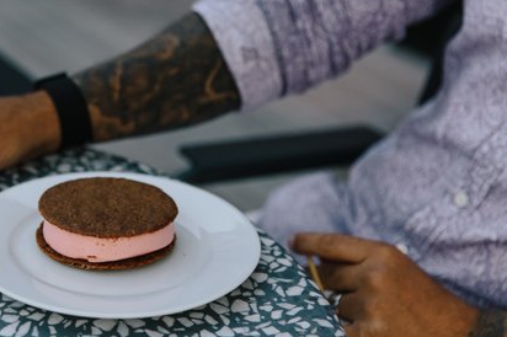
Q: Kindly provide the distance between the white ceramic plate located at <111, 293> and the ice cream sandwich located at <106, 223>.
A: 0.048 m
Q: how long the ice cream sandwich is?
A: 0.084 m
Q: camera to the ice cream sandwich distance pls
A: 0.944 m
